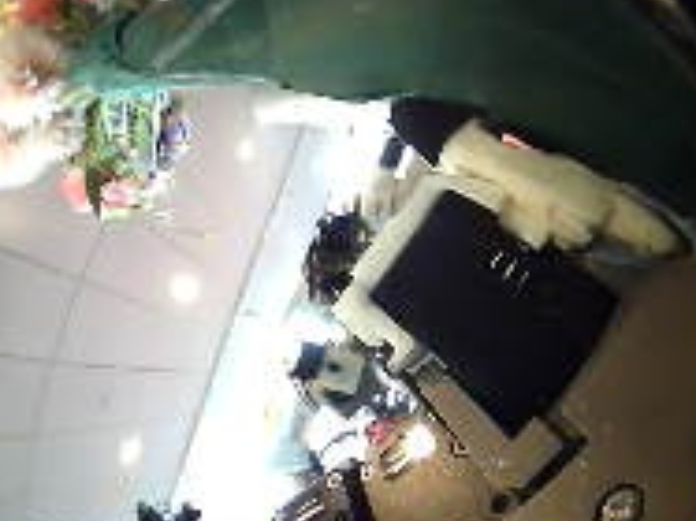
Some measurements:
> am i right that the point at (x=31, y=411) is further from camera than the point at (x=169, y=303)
no
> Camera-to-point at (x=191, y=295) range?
2260 millimeters
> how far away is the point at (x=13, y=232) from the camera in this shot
713 millimeters
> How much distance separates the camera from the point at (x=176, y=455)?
2255 millimeters
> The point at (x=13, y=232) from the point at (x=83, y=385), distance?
1133 millimeters
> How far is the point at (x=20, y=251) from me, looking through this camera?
762 millimeters
